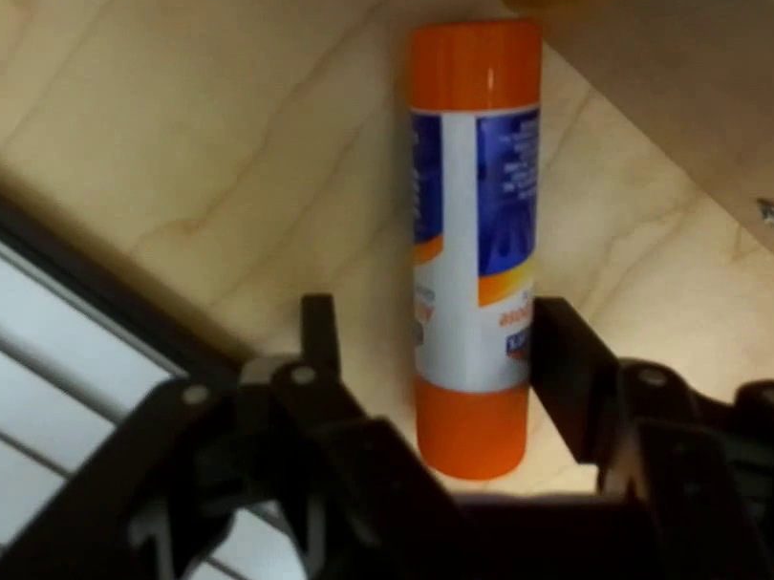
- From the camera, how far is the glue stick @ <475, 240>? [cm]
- 14.6 centimeters or so.
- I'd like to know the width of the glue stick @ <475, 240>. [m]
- I'd say 0.026 meters.
